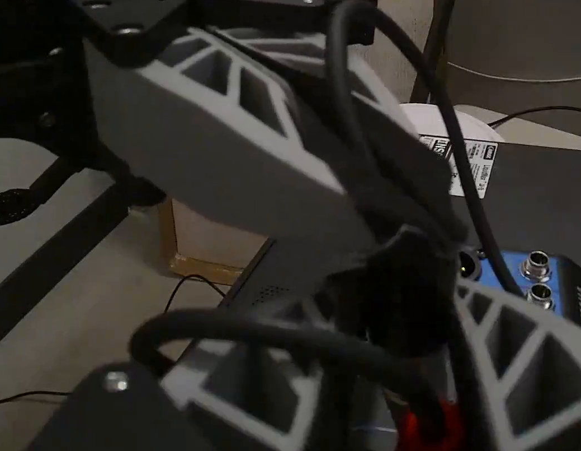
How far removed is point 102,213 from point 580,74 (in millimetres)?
1208

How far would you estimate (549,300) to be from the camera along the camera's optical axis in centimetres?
18.9

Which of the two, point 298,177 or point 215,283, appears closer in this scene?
point 298,177

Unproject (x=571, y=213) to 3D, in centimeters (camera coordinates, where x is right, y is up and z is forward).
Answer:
(16.2, 0.3, 29.9)

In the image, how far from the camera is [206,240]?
1318 mm

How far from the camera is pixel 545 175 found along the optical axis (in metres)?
0.332

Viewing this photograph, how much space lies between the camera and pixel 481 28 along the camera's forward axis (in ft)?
3.395

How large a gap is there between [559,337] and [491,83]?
3.655 feet

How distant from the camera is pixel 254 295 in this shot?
0.291 metres

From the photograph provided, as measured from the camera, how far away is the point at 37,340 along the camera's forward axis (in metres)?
1.221

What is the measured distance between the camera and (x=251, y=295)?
0.958ft

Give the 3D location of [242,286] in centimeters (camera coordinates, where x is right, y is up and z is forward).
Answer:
(-2.6, -3.2, 30.0)

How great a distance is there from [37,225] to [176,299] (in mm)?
361

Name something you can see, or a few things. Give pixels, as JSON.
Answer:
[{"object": "red-collared plug", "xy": [429, 432]}]

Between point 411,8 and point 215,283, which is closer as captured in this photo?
point 411,8

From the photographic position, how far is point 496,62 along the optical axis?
1.063 metres

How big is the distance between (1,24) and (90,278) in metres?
1.311
